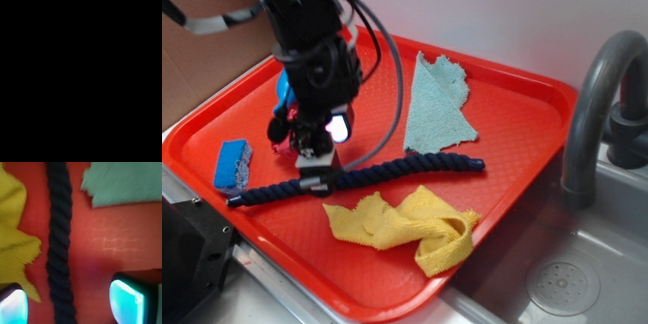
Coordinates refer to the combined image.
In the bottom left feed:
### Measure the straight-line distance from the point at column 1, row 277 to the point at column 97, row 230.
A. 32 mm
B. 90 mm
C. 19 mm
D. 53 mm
B

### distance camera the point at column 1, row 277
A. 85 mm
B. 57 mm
A

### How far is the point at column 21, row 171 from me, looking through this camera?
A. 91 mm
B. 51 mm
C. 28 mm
A

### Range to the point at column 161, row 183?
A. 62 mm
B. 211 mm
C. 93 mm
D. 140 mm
C

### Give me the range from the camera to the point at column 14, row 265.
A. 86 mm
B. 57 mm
A

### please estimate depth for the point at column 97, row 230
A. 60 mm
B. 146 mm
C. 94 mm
C

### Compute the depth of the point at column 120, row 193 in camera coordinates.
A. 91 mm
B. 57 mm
A

